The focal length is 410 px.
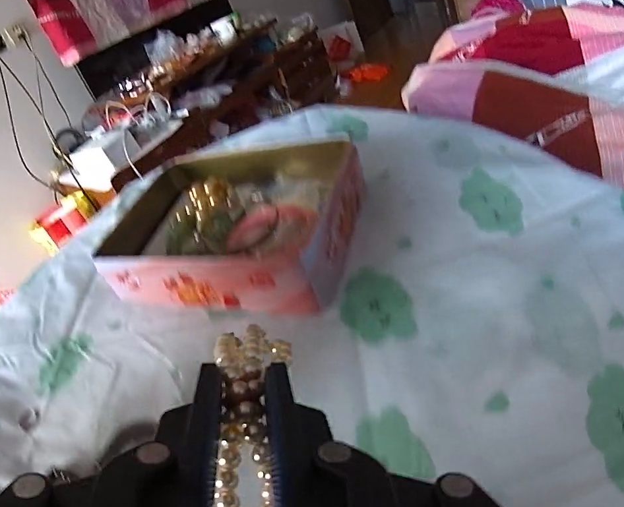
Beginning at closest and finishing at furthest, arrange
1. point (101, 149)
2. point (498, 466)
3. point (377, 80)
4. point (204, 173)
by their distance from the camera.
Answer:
point (498, 466)
point (204, 173)
point (101, 149)
point (377, 80)

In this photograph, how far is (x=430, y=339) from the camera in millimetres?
217

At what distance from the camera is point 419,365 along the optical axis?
207mm

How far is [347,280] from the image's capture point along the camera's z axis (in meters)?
0.28

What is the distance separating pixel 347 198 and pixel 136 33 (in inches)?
62.18

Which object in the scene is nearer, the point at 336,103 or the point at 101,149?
the point at 101,149

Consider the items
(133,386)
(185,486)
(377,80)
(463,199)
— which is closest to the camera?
(185,486)

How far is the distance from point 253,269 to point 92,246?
0.25m

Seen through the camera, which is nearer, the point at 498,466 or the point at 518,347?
the point at 498,466

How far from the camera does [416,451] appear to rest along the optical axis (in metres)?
0.17

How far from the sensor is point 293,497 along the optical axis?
0.07 m

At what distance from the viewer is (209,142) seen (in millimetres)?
1524

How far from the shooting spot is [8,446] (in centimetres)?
21.9

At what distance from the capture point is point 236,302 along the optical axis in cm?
27.5

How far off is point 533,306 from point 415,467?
0.11 metres

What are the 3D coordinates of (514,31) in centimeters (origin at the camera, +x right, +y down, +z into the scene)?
(42.8, -44.0, 65.2)

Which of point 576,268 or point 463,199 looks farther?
point 463,199

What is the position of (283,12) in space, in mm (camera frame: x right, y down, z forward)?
(-114, -1550, 2275)

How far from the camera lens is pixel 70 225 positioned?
1.27 meters

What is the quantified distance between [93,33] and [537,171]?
1.57 meters

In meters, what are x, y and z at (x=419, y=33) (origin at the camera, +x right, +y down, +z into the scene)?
(0.953, -1.777, 2.888)

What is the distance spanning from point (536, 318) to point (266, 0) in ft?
8.30

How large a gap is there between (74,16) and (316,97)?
1.26 meters
